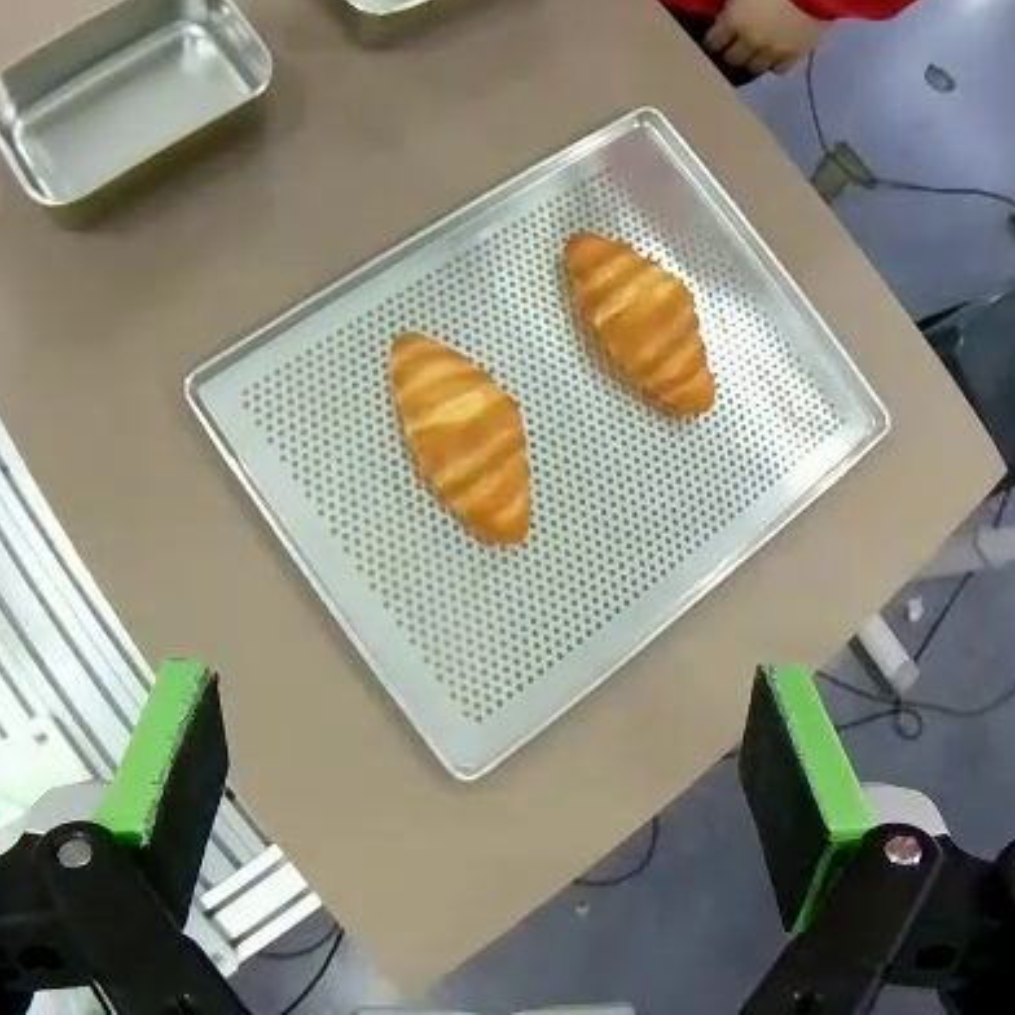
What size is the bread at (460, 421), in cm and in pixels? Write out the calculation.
True size ≈ 13.1 cm
Edge pixels: (436, 339), (497, 542)
Size in the image = sqrt((497 - 436)^2 + (542 - 339)^2) = 212 px
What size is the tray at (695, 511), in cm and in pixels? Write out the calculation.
True size ≈ 31.0 cm
Edge pixels: (406, 239), (682, 611)
Size in the image = sqrt((682 - 406)^2 + (611 - 239)^2) = 463 px
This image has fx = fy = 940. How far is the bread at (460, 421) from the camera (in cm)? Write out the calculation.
Depth = focal length * true size / size in the image = 940 * 13.1 / 212 = 58.1 cm
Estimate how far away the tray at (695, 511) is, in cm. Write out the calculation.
Depth = focal length * true size / size in the image = 940 * 31.0 / 463 = 62.9 cm
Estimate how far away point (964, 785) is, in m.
1.528
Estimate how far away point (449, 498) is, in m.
0.567
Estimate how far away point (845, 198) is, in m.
1.814
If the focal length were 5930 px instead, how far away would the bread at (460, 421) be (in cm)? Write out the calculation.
Depth = focal length * true size / size in the image = 5930 * 13.1 / 212 = 366.4 cm
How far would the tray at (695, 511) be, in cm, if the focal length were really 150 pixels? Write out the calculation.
Depth = focal length * true size / size in the image = 150 * 31.0 / 463 = 10.0 cm
